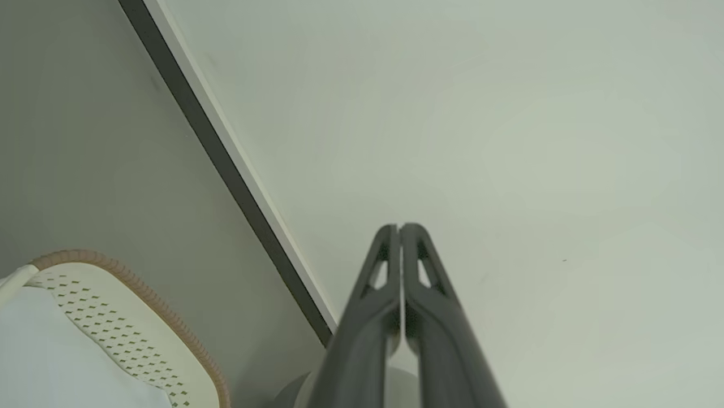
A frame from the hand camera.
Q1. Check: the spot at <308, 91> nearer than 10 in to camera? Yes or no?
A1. No.

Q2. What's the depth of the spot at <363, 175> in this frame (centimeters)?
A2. 72.7 cm.

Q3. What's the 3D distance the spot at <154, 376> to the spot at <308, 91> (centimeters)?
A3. 45.8 cm.

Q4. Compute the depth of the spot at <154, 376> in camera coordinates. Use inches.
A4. 19.2 in.

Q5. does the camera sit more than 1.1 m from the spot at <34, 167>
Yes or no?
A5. No.

